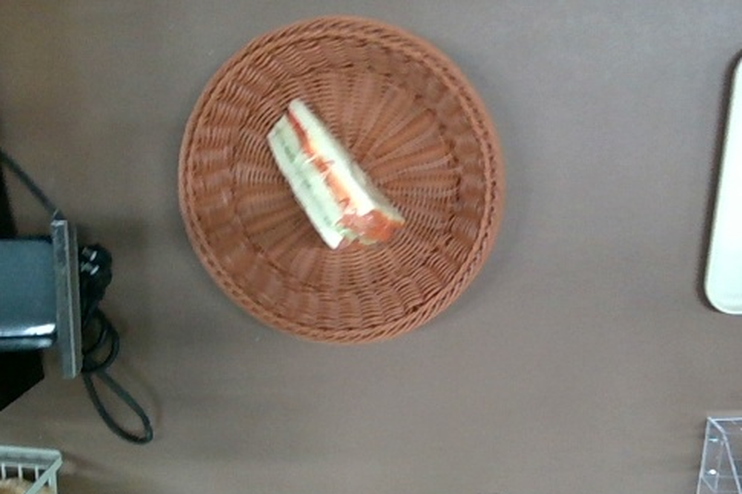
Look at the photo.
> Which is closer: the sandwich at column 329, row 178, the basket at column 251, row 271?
the sandwich
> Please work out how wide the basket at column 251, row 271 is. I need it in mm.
Just about 295 mm.
